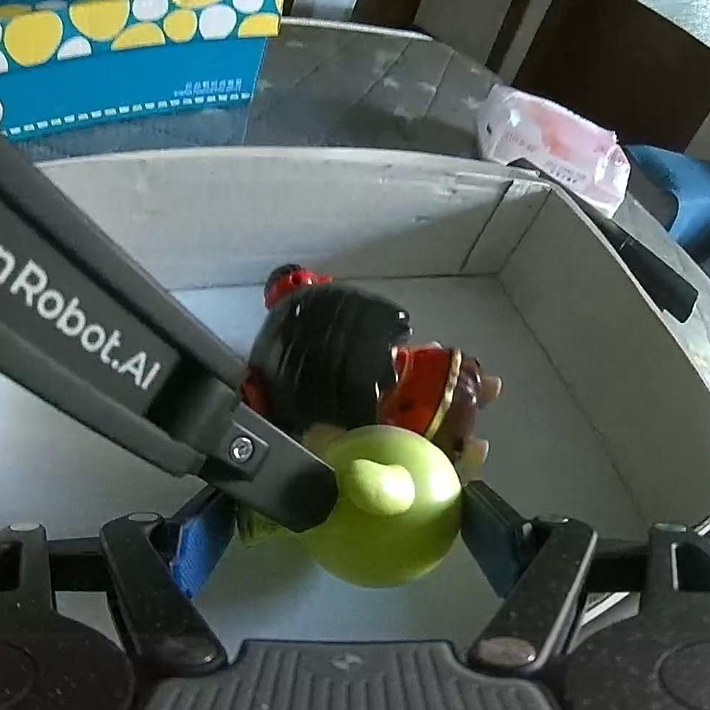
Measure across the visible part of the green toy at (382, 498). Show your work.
Physical size ≈ 4.0 cm
Edge pixels: (370, 586), (393, 427)
Size in the image = √((393 − 370)² + (586 − 427)²) = 161 px
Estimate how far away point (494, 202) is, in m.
0.26
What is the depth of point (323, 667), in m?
0.05
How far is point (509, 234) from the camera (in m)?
0.28
